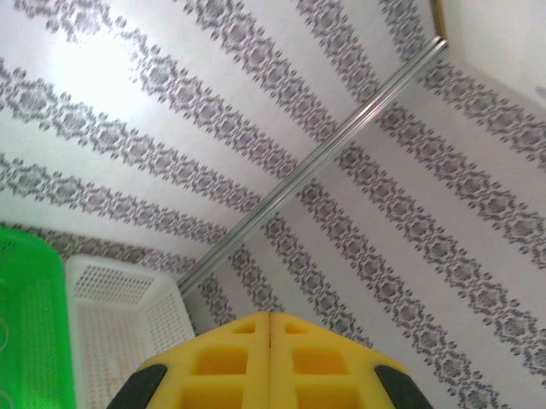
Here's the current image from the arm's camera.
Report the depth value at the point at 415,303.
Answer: 683 millimeters
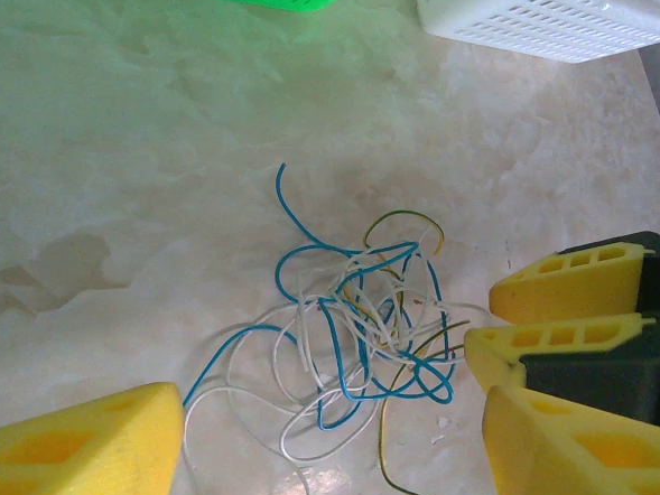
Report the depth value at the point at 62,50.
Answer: 188 millimeters
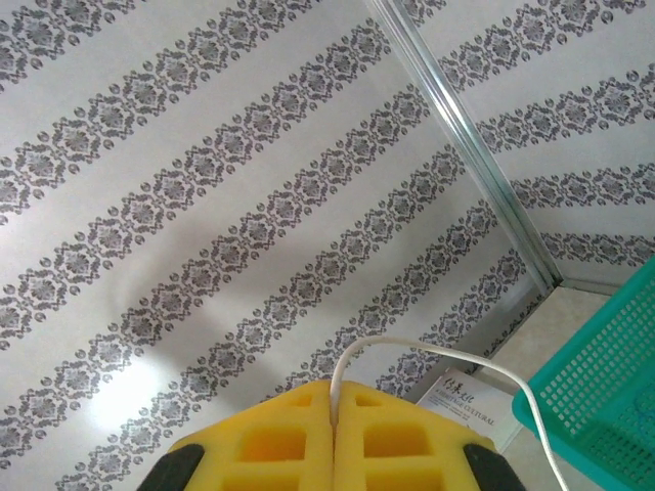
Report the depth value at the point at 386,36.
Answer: 718 millimeters
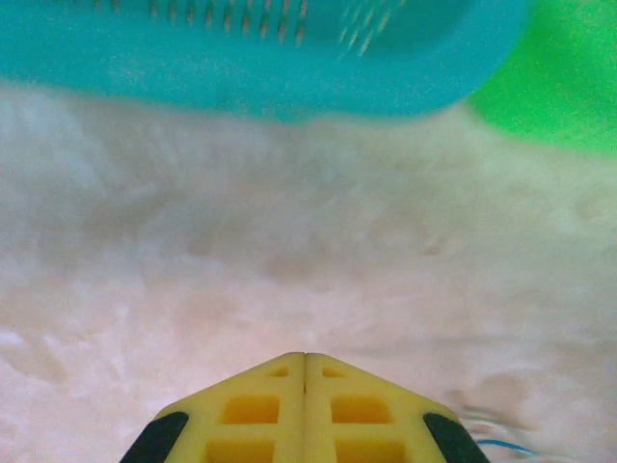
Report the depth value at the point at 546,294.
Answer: 186 millimeters
